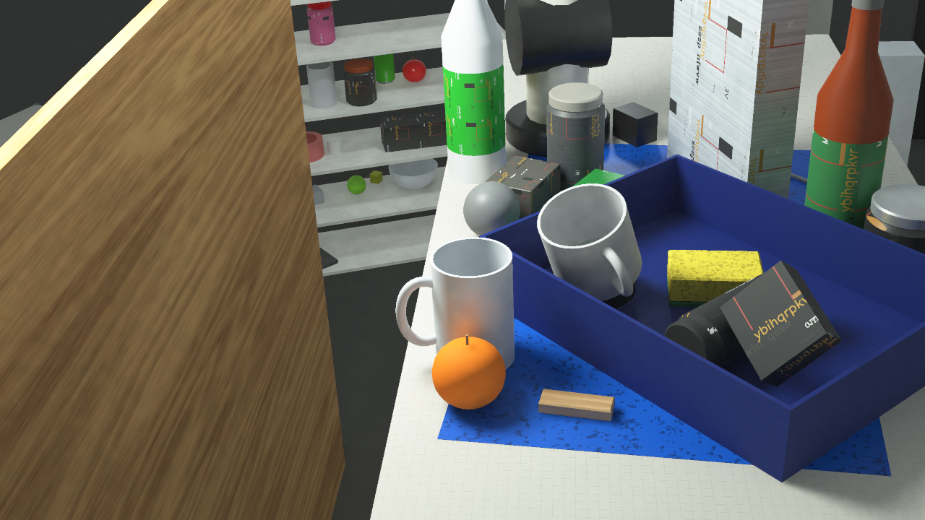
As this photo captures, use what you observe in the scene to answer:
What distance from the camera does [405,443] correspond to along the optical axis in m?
1.038

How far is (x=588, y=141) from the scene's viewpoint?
4.637 ft

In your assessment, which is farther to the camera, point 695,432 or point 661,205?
point 661,205

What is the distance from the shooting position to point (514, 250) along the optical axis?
124.8cm

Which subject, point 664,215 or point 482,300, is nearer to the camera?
point 482,300

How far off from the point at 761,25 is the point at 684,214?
10.06 inches

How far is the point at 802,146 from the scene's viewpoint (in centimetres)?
155.2

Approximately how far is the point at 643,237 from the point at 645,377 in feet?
1.015

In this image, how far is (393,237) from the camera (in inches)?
132.02

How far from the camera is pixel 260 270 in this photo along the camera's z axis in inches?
70.85

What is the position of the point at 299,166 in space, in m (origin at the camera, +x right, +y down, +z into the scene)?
(-0.289, -0.166, 2.061)

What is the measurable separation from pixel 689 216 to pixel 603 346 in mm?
335

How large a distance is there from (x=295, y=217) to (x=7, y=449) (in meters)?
1.072

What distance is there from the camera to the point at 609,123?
1.586m

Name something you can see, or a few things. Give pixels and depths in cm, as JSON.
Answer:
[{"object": "block", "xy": [577, 404], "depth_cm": 105.7}]

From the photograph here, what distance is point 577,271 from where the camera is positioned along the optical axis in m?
1.141

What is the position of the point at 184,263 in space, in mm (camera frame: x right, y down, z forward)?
(-345, 5, 1443)

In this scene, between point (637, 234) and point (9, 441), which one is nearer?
point (9, 441)
